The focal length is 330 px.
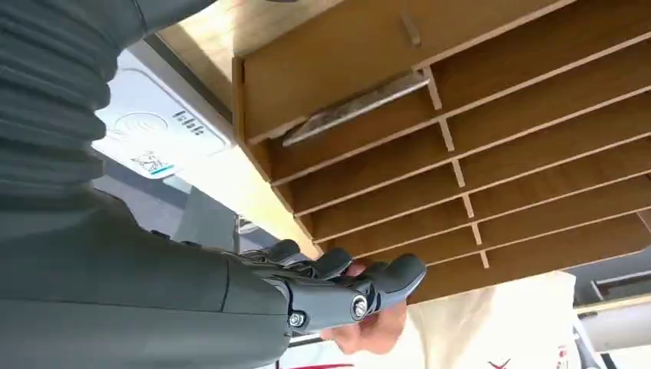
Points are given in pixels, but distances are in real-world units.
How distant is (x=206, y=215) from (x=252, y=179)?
45.87 inches

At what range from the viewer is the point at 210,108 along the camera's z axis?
0.711ft

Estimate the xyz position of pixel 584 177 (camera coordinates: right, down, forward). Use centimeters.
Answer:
(15.2, -0.5, 19.4)

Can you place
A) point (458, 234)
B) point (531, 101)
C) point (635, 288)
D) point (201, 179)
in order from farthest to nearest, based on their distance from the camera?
point (635, 288) → point (201, 179) → point (458, 234) → point (531, 101)

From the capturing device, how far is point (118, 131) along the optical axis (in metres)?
0.21

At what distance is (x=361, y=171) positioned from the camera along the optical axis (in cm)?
19.4

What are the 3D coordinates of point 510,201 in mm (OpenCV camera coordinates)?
(113, 9, 202)

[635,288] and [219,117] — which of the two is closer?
[219,117]

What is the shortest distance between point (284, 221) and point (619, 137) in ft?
1.08

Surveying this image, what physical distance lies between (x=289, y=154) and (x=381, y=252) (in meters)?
0.10

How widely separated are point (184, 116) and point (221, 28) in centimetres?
5.7

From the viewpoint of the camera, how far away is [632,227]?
215 mm

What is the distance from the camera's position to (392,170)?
0.613 ft

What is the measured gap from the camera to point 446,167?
0.20 meters

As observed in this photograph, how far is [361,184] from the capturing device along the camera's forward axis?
0.19 m

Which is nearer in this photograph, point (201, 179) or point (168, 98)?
point (168, 98)

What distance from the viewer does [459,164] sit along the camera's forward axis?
198mm
